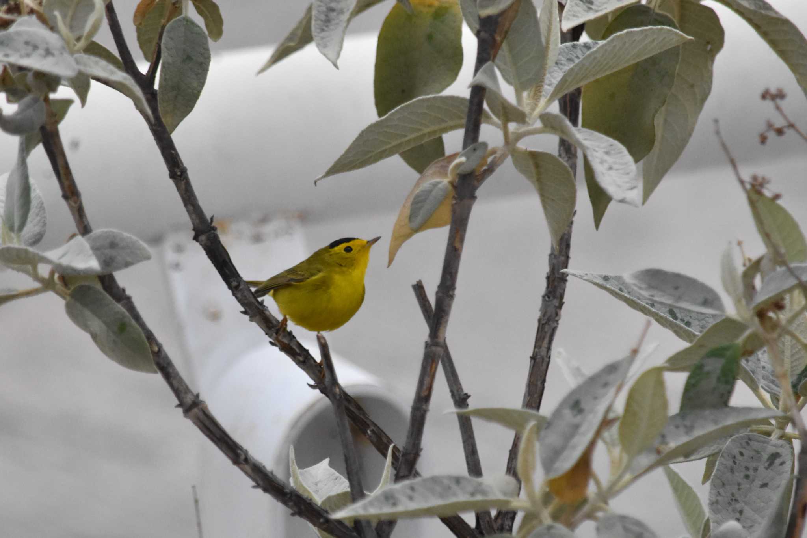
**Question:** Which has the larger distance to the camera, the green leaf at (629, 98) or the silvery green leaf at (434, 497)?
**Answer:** the green leaf

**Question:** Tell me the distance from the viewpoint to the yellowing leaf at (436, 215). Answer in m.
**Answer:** Close to 0.858 m.

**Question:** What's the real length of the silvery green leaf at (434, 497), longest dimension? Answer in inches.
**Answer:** It measures roughly 3.7 in.

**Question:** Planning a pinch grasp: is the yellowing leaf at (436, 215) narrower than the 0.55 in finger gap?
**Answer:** Nope

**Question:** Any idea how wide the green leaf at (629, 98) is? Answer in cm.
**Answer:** Somewhere near 5.0 cm.

